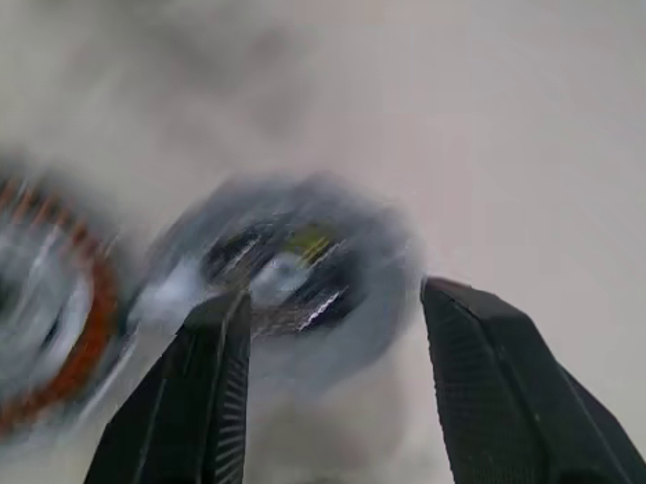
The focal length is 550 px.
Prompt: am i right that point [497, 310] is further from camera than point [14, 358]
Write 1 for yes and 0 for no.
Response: 0

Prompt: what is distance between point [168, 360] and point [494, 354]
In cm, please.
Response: Somewhere around 4.4 centimeters.

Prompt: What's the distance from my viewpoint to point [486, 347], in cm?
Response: About 7.4 centimeters from the camera.

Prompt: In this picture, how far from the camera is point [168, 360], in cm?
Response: Roughly 7.3 centimeters.

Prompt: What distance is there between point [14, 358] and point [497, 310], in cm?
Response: About 14.9 centimeters.

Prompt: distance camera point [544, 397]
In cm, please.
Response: Maybe 6.6 centimeters.

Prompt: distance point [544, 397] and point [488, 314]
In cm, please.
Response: About 1.6 centimeters apart.

